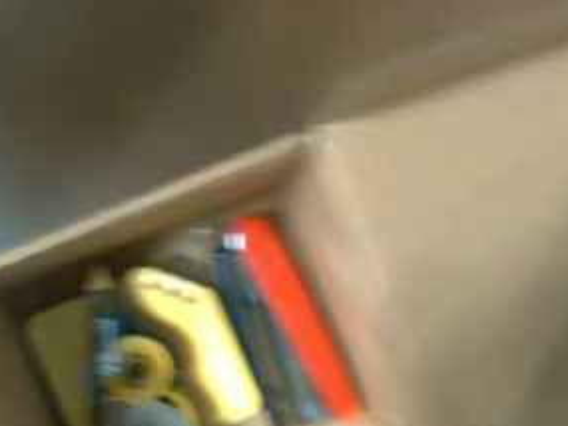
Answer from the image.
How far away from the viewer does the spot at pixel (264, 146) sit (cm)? 31.2 centimetres
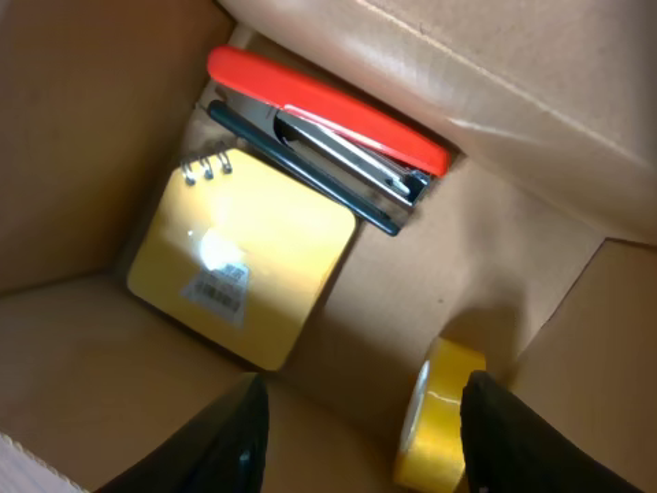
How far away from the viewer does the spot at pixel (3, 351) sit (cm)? 14.4 centimetres
